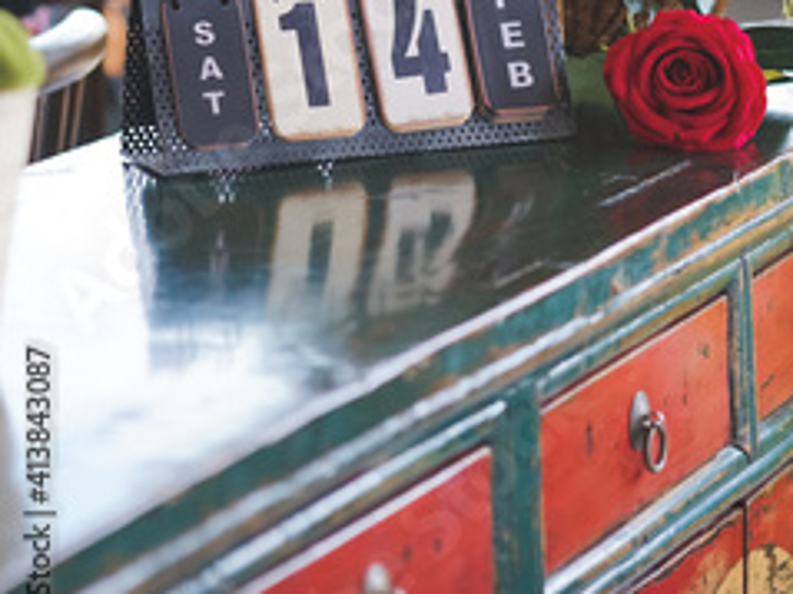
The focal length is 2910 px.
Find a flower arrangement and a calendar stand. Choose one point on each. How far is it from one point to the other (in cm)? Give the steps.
Flower arrangement: at (691, 81), depth ≈ 169.2 cm
Calendar stand: at (340, 61), depth ≈ 165.7 cm
Difference across the image ≈ 20.2 cm
Depth difference = 169.2 - 165.7 = 3.5 cm
Straight-line distance = √(difference across the image² + depth difference²) = √(20.2² + 3.5²) = 20.5 cm
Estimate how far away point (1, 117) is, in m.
1.33
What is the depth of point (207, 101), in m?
1.63
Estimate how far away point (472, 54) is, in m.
1.70
